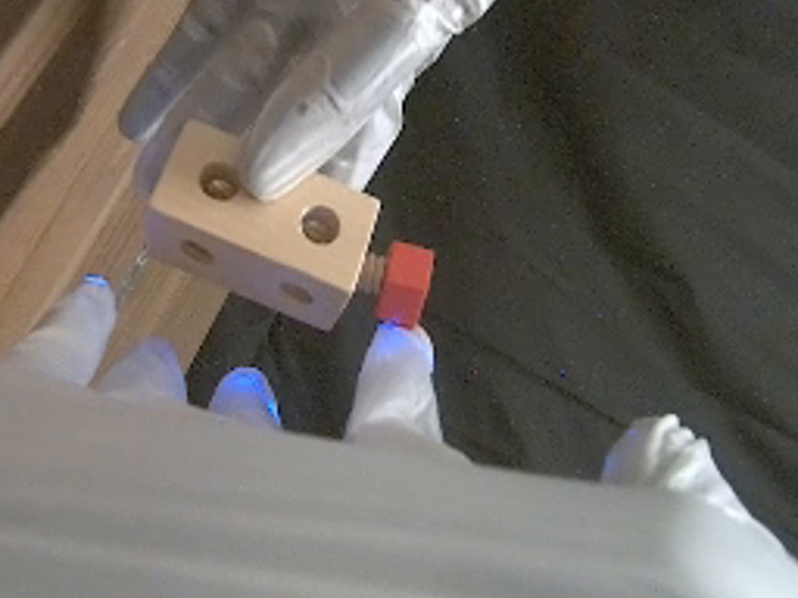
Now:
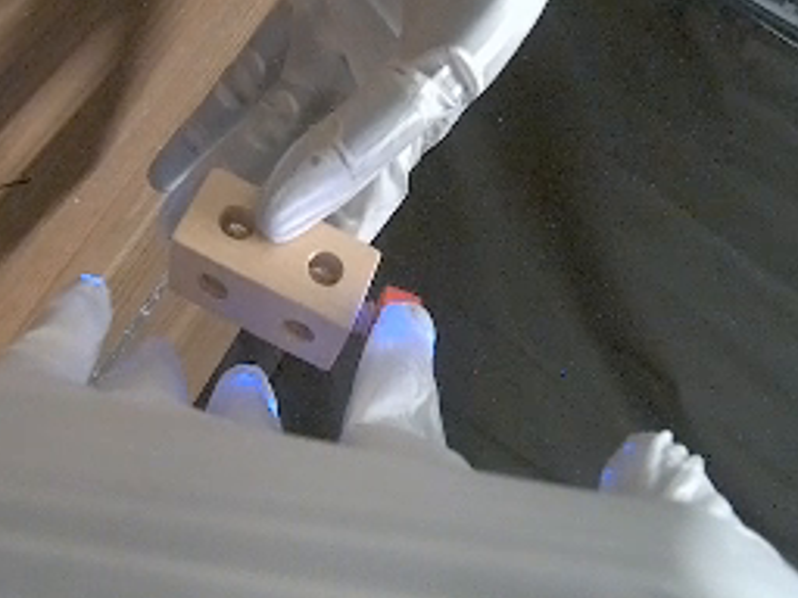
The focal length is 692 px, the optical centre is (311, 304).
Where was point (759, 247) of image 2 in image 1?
[774, 139]
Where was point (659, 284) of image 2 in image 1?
[672, 186]
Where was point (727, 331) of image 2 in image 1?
[744, 230]
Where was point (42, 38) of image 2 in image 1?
out of view
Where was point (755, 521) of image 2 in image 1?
[775, 421]
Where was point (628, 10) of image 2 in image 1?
out of view
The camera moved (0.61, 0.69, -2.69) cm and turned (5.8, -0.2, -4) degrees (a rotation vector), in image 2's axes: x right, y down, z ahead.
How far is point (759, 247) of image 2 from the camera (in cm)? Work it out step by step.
Same point in image 1: (774, 139)
Lens distortion: small, but non-square pixels can throw off triangulation
Estimated depth ≈ 85.4 cm
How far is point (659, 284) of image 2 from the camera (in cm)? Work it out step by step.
Same point in image 1: (672, 186)
Lens distortion: small, but non-square pixels can throw off triangulation
Estimated depth ≈ 82.0 cm
